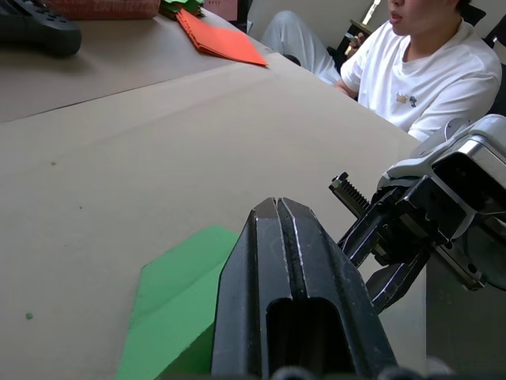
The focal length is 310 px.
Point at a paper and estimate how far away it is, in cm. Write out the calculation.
Pixel: (229, 43)
Edge pixels: (181, 25), (262, 58)
Span in the image = sqrt((262 - 181)^2 + (58 - 25)^2) = 87 px
Real span: about 16.2 cm
Distance from the camera = focal length * real span / span in the image = 310 * 16.2 / 87 = 57.7 cm
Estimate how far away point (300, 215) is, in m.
0.076
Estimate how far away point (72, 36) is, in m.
0.319
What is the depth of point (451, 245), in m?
0.181
